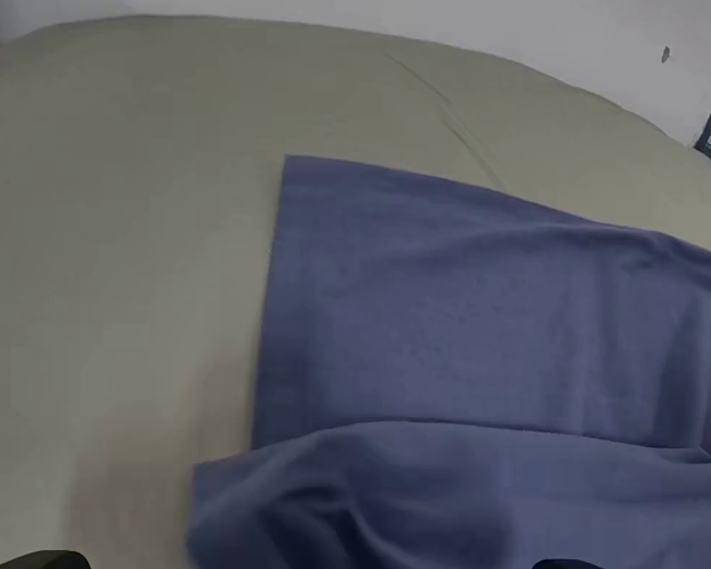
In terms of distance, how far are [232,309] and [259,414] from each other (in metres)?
0.055

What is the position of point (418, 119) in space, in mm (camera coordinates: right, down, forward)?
(60, -156, 372)

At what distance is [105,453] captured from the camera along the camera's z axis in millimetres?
127

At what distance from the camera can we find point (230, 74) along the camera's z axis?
400 millimetres

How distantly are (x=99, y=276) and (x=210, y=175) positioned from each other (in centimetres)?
10.3

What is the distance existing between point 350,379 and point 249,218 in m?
0.114

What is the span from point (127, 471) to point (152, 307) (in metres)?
0.079

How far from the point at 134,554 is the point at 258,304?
120 mm

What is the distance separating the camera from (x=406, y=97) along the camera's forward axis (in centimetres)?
41.4

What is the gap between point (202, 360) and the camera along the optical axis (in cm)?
16.3

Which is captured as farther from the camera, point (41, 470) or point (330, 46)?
point (330, 46)

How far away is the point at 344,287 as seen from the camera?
203mm

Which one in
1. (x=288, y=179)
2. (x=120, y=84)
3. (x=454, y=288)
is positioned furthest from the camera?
(x=120, y=84)

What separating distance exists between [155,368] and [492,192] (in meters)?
0.252

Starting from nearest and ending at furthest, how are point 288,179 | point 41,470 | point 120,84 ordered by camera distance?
point 41,470, point 288,179, point 120,84

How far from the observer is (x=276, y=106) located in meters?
0.345

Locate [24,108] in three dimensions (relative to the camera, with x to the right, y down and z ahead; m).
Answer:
(-0.341, -0.214, 0.329)

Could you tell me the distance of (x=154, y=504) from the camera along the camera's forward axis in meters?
0.119

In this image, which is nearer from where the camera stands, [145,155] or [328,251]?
[328,251]

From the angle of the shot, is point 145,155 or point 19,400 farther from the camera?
point 145,155

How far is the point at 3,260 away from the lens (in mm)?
183

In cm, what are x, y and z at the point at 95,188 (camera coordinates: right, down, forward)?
(-16.7, -7.1, 23.4)

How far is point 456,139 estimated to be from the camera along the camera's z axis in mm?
356
